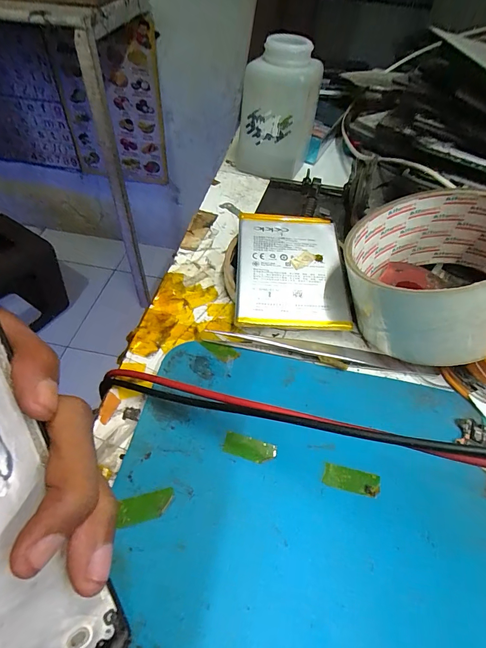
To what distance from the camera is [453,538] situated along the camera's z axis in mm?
146

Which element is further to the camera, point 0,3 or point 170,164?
point 170,164

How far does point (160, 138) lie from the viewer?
1350 millimetres

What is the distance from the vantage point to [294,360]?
0.19 metres

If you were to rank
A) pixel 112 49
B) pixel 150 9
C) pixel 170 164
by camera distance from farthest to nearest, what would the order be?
pixel 170 164 > pixel 112 49 > pixel 150 9

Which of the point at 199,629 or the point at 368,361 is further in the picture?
the point at 368,361

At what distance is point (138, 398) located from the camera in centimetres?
17.3

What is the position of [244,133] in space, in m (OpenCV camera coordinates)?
(0.001, -0.160, 0.302)

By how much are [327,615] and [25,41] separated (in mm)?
1712

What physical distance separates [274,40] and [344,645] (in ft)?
1.15

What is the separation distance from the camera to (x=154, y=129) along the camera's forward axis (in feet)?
4.38

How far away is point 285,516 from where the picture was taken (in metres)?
0.15

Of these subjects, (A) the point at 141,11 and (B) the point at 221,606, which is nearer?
(B) the point at 221,606

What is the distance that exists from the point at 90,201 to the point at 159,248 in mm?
354

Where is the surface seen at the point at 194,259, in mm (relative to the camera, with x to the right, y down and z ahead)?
(-33, -43, 241)

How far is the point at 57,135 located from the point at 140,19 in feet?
1.78

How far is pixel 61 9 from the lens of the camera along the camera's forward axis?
29.68 inches

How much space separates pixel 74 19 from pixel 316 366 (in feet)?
3.15

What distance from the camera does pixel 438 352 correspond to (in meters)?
0.17

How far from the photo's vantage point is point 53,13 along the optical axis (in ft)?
2.50

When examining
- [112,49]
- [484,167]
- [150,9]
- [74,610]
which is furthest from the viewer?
[112,49]

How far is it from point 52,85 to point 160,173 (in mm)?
464

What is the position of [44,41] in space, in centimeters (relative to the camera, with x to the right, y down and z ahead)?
(-66.6, -94.7, 120.3)
